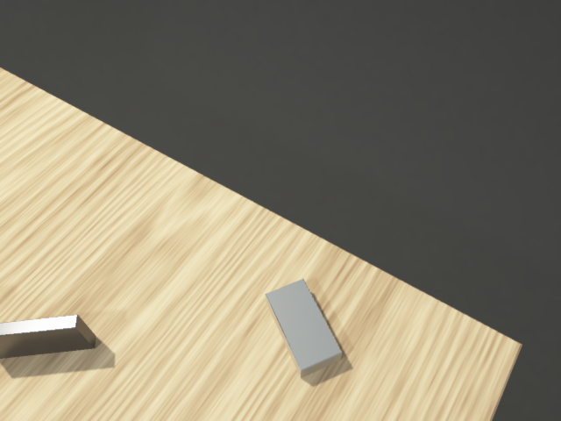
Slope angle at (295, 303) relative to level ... 0 deg
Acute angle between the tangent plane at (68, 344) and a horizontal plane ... 90 deg
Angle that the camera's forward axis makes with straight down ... 35 deg
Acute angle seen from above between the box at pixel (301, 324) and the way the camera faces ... 22 deg
